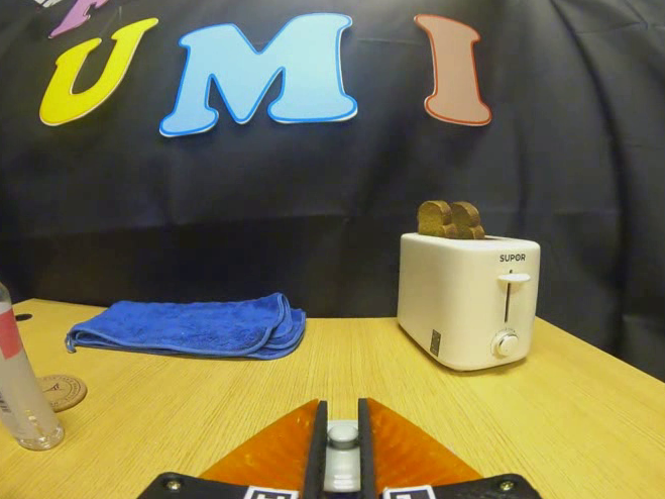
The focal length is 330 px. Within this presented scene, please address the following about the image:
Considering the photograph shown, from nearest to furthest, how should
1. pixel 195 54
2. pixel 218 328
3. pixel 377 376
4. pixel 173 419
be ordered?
pixel 173 419 < pixel 377 376 < pixel 218 328 < pixel 195 54

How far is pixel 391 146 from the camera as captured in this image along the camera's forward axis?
51.6 centimetres

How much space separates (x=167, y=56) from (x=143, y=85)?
0.280 feet

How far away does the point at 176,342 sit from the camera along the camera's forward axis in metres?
0.380

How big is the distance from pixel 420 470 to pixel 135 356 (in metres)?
0.427

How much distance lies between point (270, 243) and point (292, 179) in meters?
0.125

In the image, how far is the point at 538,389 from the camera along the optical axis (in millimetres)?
253

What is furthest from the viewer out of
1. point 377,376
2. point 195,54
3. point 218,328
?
point 195,54

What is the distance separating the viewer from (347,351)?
0.408 meters

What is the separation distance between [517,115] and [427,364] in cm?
56.7

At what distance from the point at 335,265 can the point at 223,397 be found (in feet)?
1.019

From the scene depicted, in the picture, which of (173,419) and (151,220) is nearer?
(173,419)

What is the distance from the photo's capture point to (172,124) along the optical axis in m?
0.486

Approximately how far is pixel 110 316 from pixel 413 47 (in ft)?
2.556

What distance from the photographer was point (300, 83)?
0.495 metres

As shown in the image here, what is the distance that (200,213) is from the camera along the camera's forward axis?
1.680ft

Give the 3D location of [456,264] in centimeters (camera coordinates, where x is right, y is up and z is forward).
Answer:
(12.9, -1.6, 31.8)

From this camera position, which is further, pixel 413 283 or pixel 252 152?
pixel 252 152

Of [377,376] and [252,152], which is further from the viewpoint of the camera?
[252,152]

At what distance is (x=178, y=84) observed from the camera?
1.580 ft

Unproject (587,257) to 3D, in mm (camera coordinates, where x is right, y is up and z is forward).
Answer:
(481, -9, 469)

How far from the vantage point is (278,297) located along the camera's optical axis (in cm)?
52.4

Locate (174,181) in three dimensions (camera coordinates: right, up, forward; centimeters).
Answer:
(-27.5, 13.7, 50.2)
